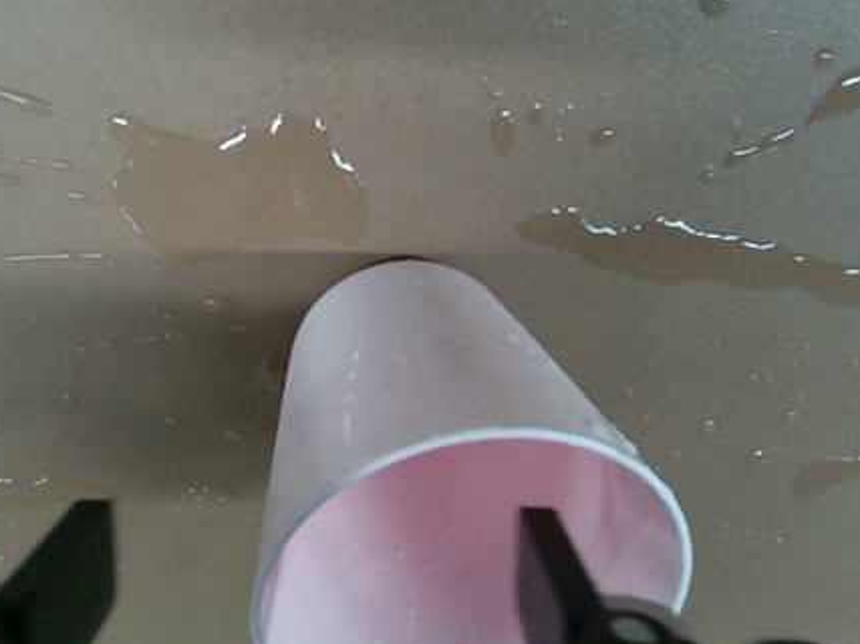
The horizontal offset in the image from the tool tip to the cup is 0.021 m to the right.
The TCP, moving up or down in the tool frame to center on the cup, needs to go 0.041 m up.
The camera is separated from the cup by 0.124 m.
